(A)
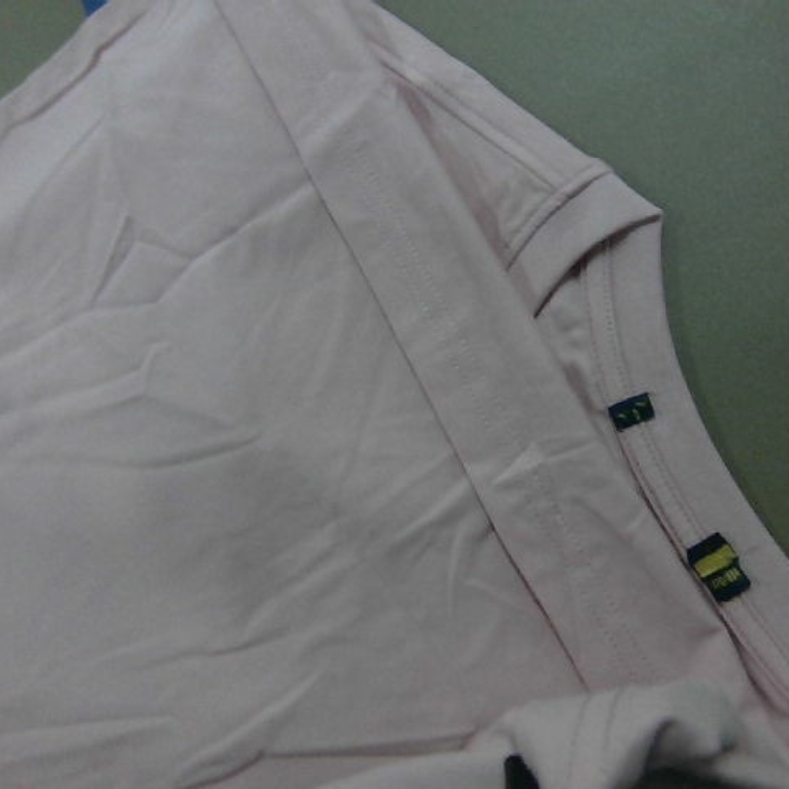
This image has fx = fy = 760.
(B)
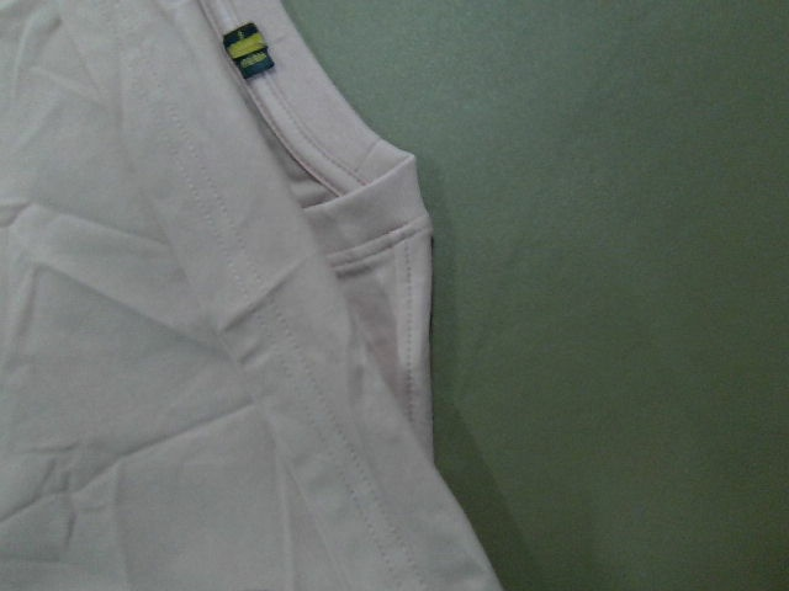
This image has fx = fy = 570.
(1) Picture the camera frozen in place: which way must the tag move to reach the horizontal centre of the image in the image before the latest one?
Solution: Left.
